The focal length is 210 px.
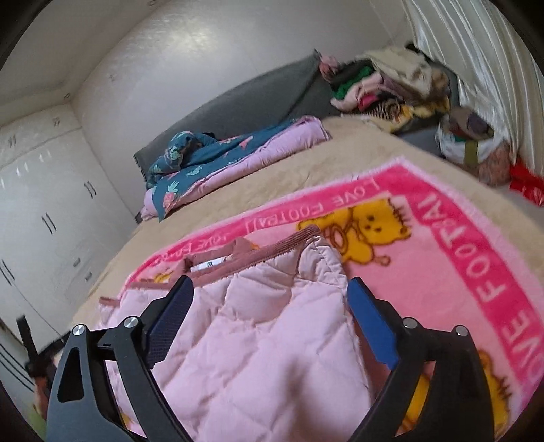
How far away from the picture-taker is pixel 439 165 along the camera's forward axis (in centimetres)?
43.1

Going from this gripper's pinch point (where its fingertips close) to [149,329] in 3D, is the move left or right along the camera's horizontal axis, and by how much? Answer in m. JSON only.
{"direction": "left", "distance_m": 0.051}

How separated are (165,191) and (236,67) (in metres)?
1.409

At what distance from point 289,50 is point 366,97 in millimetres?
1013

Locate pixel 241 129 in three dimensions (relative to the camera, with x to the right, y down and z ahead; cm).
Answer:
(-26.7, -84.1, 174.3)

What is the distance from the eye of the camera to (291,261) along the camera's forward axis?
0.686 feet

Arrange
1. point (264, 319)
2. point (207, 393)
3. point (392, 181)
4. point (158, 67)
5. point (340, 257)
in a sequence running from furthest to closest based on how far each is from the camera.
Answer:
point (158, 67), point (392, 181), point (340, 257), point (264, 319), point (207, 393)

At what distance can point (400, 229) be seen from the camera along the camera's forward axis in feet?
1.063

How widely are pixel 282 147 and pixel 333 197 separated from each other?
664 mm

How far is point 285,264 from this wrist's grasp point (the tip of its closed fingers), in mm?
81

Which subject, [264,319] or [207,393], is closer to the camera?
[207,393]

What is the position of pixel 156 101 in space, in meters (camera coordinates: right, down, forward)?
(-1.269, -1.350, 1.778)

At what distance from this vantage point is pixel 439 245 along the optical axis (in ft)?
0.830

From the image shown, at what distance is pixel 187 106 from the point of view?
6.002 feet

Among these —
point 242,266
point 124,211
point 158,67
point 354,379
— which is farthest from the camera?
point 124,211

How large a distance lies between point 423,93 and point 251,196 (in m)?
1.277

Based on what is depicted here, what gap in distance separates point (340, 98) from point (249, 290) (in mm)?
1654

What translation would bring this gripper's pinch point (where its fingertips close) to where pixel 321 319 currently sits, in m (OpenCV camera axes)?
(0.042, 0.046, 0.032)

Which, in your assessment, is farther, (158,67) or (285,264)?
(158,67)

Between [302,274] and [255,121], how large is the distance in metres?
1.781

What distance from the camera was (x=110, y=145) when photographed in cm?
201.2

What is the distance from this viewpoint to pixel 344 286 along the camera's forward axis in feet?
0.602

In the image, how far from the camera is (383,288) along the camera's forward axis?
261mm

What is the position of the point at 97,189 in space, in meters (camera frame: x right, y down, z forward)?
(-2.312, -0.445, 2.030)

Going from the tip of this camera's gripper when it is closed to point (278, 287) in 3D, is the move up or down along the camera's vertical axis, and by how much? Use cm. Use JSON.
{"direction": "down", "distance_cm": 3.0}

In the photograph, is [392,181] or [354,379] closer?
[354,379]

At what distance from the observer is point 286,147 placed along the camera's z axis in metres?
1.072
